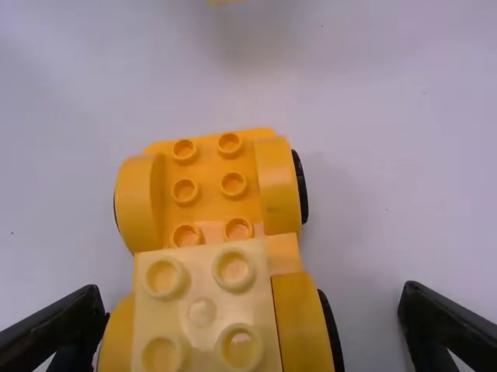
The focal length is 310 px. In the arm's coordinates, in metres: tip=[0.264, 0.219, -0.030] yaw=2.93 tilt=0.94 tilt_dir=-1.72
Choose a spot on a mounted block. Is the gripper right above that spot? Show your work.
Mounted block: pixel (201, 311)
Spot straight below the gripper: (251, 301)
Offset right in the image ≈ -0.009 m
Offset up in the image ≈ -0.006 m
Image right, in the arm's axes = (cos(yaw), sin(yaw)) = (cos(2.93), sin(2.93)) = (-0.978, 0.210)
Image up, in the arm's axes = (-sin(yaw), cos(yaw)) = (-0.210, -0.978)
Move = offset right · image right + offset up · image up = -0.009 · (-0.978, 0.210) + (-0.006) · (-0.210, -0.978) = (0.010, 0.004) m
Goal = tip + move = (0.264, 0.219) + (0.010, 0.004) = (0.274, 0.223) m
Distance to move = √(0.010² + 0.004²) = 0.011 m
Lined up (within 0.02 m)? 0.011 < 0.02, so yes
